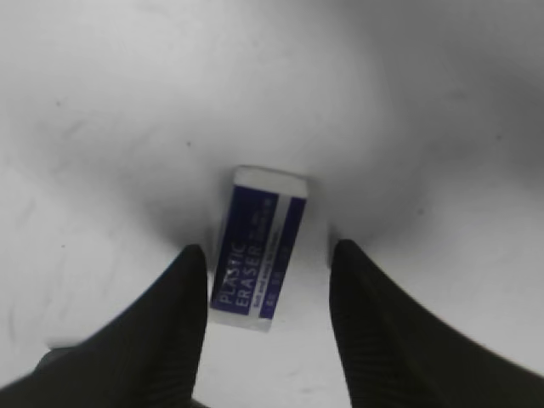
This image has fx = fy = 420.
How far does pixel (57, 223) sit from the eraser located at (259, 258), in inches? About 2.3 inches.
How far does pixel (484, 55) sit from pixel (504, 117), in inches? About 0.7 inches.
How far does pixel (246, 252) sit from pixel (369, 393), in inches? About 1.7 inches.
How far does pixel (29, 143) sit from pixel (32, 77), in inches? About 0.7 inches.
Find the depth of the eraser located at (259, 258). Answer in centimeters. Estimated at 11.2 centimeters.
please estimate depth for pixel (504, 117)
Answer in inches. 4.2 inches.
